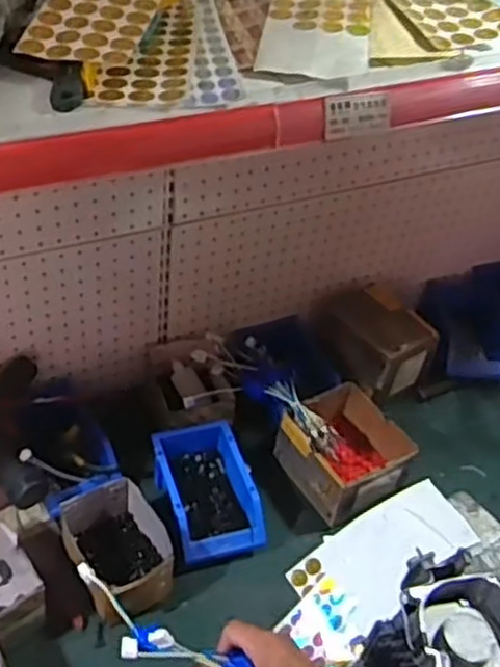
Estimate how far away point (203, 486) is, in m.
1.024
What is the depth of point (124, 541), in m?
0.954
